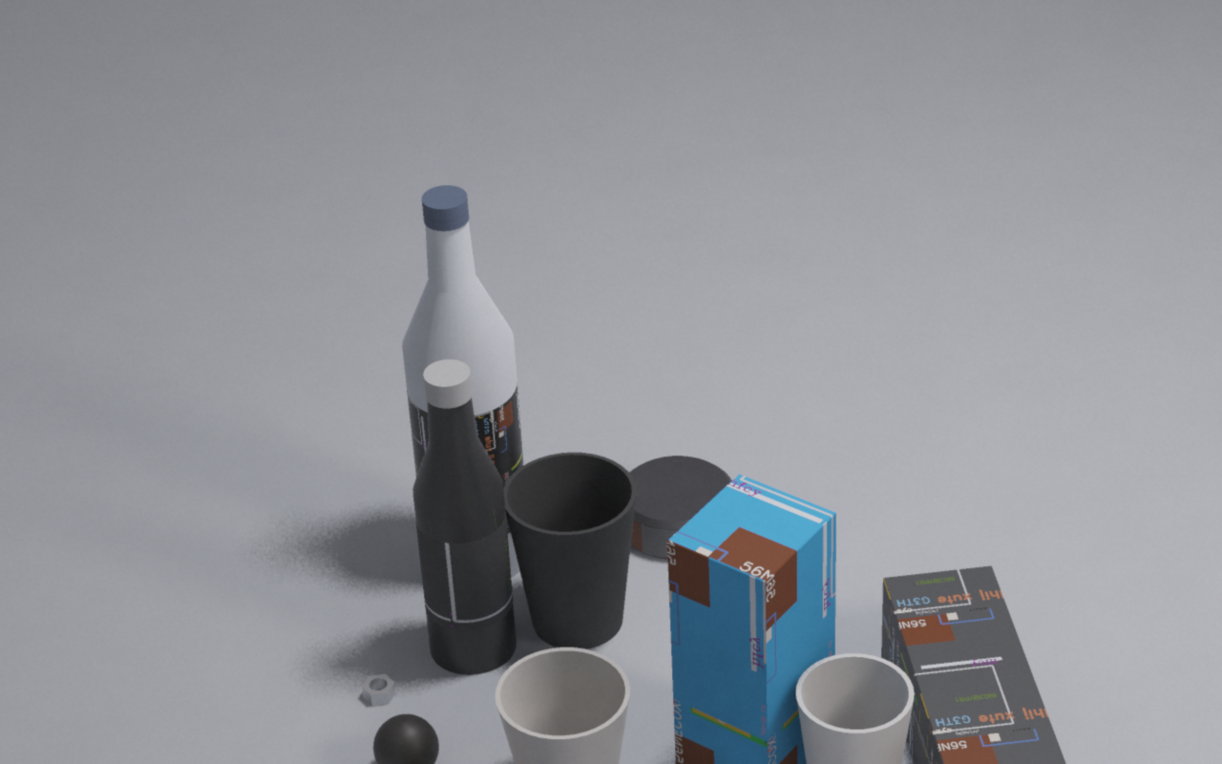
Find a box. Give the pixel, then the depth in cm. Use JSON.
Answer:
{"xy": [748, 622], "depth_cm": 158.2}

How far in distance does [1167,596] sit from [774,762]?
348 mm

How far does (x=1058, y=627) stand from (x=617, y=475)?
32.0 centimetres

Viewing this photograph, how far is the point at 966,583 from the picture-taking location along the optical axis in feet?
5.71

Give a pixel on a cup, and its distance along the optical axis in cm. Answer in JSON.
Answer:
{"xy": [576, 562], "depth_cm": 175.1}

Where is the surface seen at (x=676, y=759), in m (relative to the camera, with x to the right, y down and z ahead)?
(0.042, 0.243, 1.694)

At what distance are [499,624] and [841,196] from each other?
652 millimetres

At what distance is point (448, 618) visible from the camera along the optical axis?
5.799 feet

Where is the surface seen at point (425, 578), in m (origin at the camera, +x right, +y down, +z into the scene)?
(-0.124, 0.131, 1.763)

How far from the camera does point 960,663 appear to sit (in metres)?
1.68

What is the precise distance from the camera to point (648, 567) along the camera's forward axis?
6.162 ft

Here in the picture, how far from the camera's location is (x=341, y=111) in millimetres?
2432

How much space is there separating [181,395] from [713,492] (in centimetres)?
45.6

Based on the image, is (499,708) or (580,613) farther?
(580,613)

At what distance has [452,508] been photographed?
5.617ft

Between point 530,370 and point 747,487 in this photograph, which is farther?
point 530,370

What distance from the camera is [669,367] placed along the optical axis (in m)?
2.08

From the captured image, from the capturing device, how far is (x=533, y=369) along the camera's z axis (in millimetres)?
2084

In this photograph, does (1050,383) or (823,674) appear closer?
(823,674)
